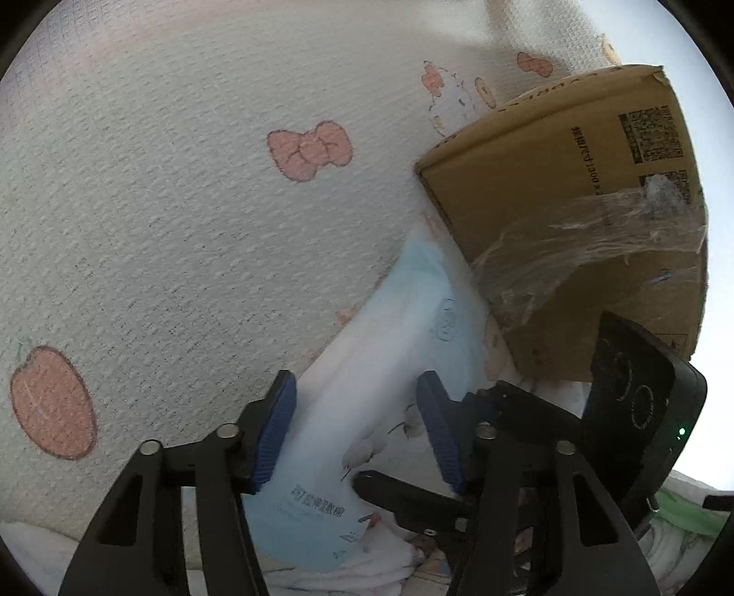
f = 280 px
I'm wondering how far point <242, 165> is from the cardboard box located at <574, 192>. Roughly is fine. ~183mm.
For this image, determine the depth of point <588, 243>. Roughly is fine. ~131mm.
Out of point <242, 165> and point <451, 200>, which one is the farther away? Point <451, 200>.
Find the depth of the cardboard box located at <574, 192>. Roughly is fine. ~119mm.
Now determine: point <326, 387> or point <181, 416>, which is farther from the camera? Point <326, 387>.
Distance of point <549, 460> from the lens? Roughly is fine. ~63mm.
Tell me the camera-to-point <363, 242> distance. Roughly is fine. ~163mm.
